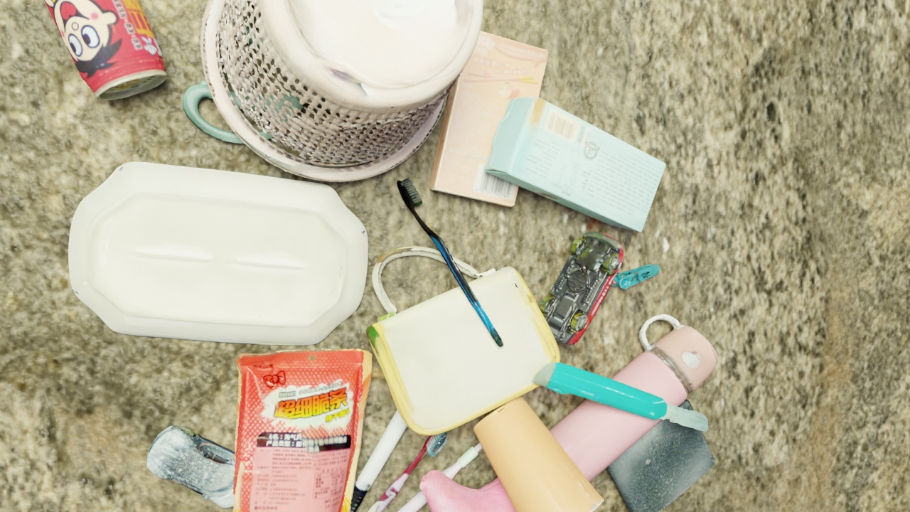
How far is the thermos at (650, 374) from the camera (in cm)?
68.9
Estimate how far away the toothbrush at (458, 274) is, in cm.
62.3
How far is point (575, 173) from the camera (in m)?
0.609
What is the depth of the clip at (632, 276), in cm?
69.8
